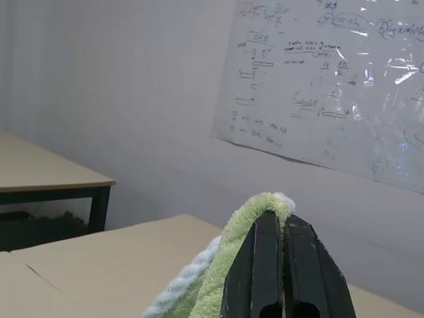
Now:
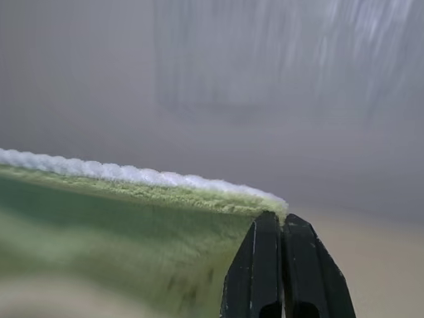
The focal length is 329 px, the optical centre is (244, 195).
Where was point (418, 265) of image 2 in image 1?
out of view
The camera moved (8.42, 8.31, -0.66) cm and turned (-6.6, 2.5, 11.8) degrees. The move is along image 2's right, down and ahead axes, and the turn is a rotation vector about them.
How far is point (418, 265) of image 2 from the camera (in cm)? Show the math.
Match in image 1: out of view, so can't triangulate
Depth ≈ 65.0 cm
